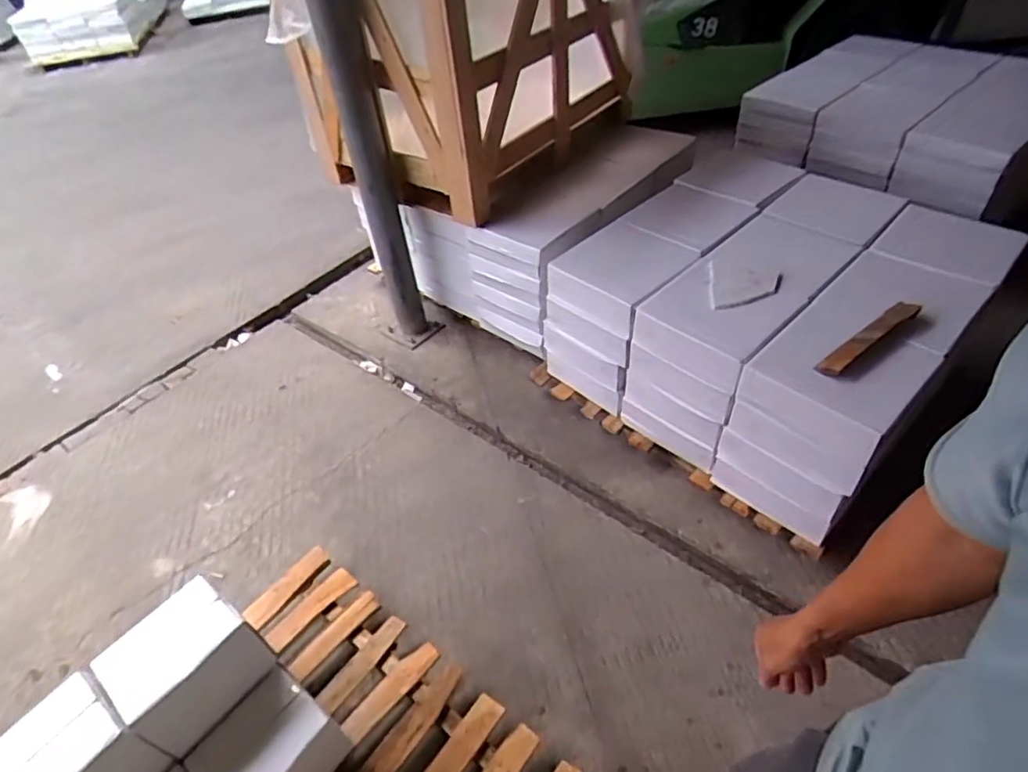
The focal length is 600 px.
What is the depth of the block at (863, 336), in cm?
141.1
